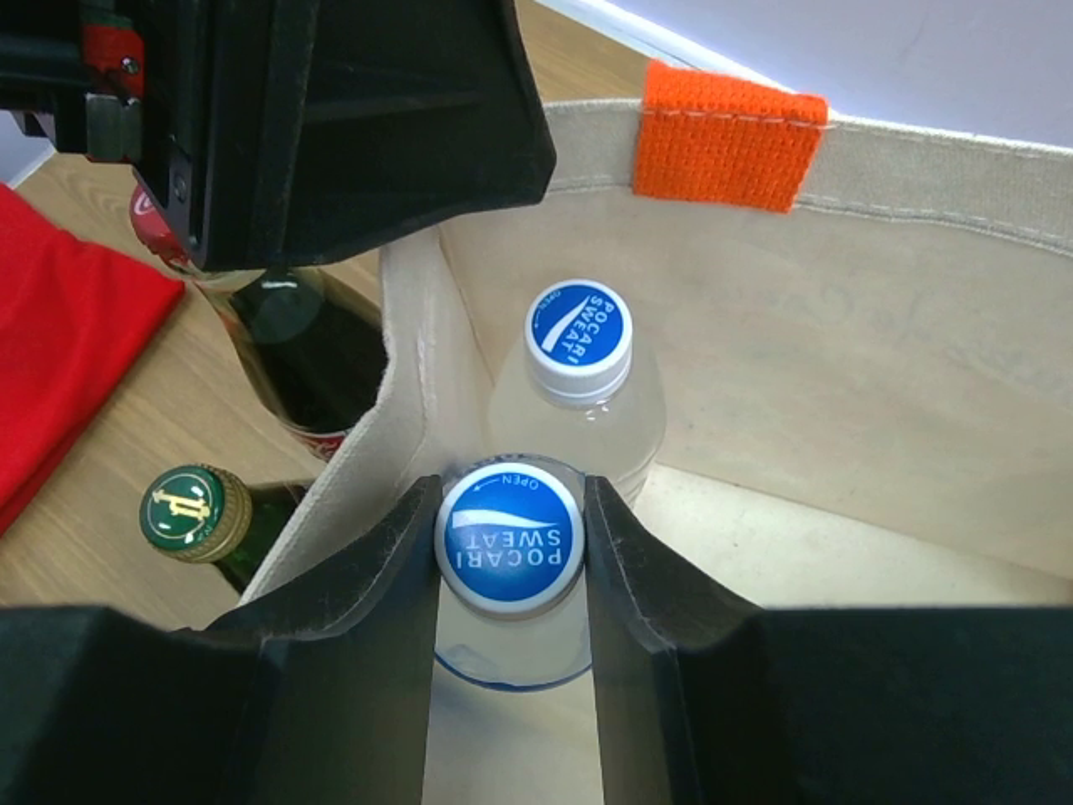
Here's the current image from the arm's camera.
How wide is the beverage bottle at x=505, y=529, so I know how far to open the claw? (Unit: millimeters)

26

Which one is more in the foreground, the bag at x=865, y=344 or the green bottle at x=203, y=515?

green bottle

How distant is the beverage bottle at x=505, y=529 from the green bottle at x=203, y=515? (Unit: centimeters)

11

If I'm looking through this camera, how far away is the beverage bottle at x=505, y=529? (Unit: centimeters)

12

